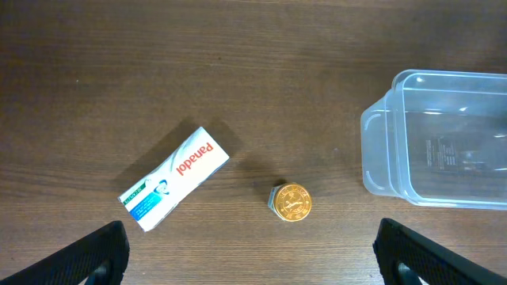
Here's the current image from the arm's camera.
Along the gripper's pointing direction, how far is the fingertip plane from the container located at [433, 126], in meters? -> Still 0.254 m.
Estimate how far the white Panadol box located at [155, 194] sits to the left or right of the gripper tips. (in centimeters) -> About 10.7 cm to the left, I think.
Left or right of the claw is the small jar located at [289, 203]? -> From what I can see, right.
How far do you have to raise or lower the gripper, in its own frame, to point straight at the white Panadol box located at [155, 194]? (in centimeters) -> Go 10.0 cm down.
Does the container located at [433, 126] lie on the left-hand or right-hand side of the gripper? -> Going by the photo, right.
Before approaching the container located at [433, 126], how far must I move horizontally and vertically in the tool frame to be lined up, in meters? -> Move 0.245 m to the right and 0.061 m down.
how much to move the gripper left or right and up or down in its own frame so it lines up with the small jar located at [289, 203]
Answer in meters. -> To center the small jar located at [289, 203] on the tool axis, the gripper moves 0.037 m to the right and 0.102 m down.
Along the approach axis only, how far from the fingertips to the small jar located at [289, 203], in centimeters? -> 14.3 cm ahead.
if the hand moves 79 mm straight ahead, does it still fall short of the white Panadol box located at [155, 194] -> Yes.
